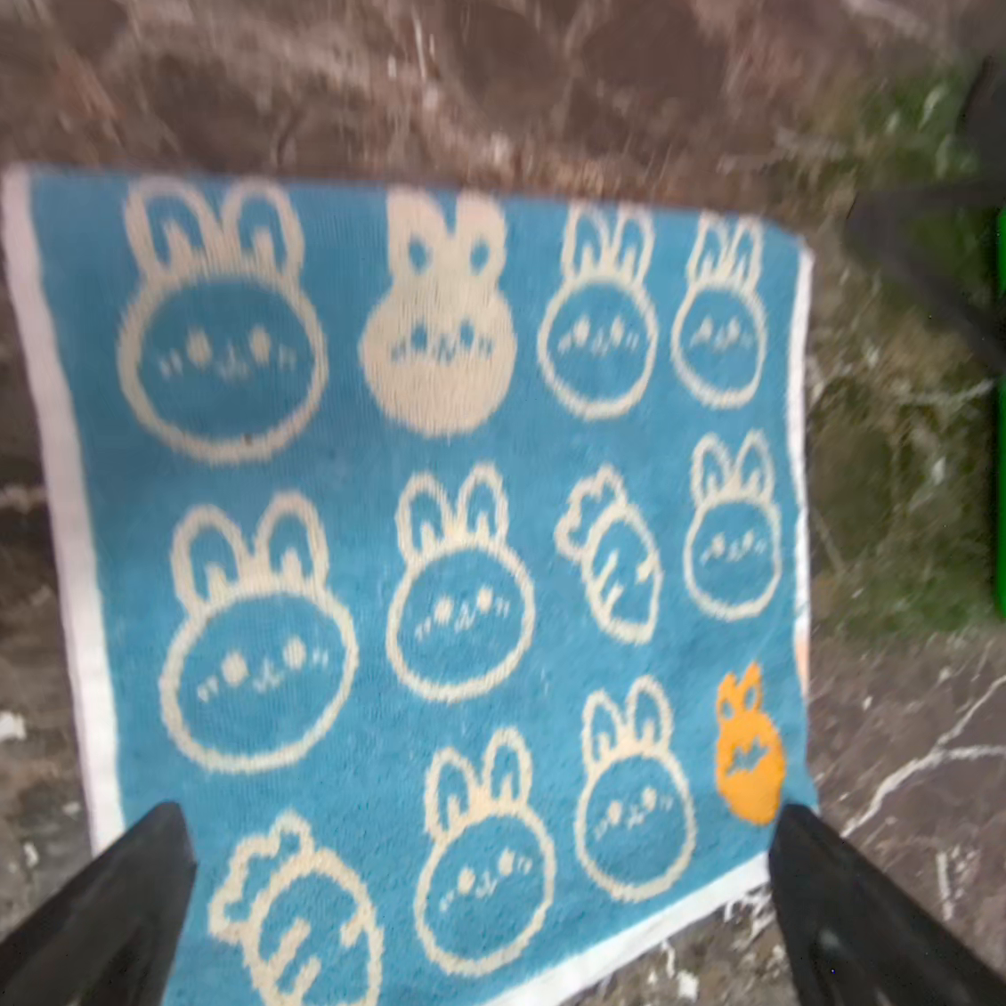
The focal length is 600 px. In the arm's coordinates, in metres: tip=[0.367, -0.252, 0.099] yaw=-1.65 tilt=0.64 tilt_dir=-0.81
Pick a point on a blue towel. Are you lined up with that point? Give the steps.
Blue towel: pixel (422, 427)
Spot straight below the gripper: (330, 685)
Offset right in the image: about 0.028 m
Offset up in the image: about 0.070 m
Image right, in the arm's axes = (cos(yaw), sin(yaw)) = (cos(-1.65), sin(-1.65)) = (-0.079, -0.997)
Image up, in the arm's axes = (-sin(yaw), cos(yaw)) = (0.997, -0.079)
Move = offset right * image right + offset up * image up = 0.028 * (-0.079, -0.997) + 0.070 * (0.997, -0.079) = (0.068, -0.033) m
Goal = tip + move = (0.367, -0.252) + (0.068, -0.033) = (0.435, -0.285) m
Distance to move = sqrt(0.068^2 + (-0.033)^2) = 0.076 m
Lined up (within 0.02 m)? 0.076 >= 0.02, so no
